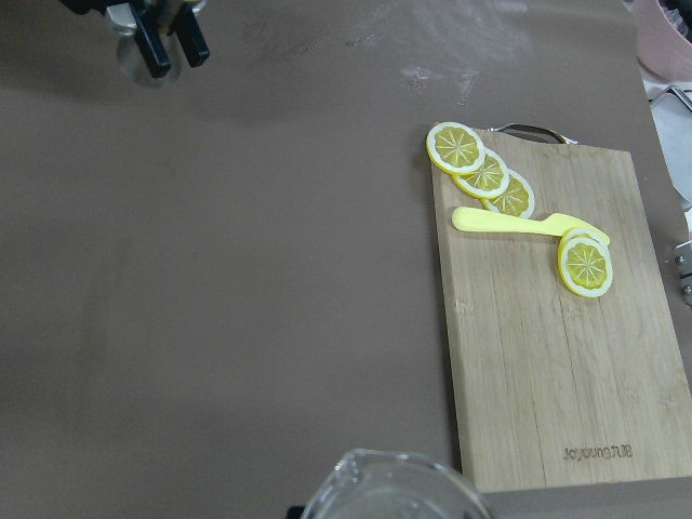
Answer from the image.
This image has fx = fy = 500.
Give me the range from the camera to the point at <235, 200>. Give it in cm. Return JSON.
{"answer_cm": 41.6}
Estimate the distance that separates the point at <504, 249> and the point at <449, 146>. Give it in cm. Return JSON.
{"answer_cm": 10.9}
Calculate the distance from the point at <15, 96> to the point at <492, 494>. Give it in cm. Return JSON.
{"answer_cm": 49.0}
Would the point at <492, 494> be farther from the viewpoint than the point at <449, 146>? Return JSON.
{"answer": false}
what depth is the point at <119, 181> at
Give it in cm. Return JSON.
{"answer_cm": 39.3}
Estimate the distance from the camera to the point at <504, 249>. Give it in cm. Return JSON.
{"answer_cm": 45.7}
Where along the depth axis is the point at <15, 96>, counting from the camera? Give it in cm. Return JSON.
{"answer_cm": 39.1}
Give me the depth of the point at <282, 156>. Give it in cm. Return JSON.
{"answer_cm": 44.4}
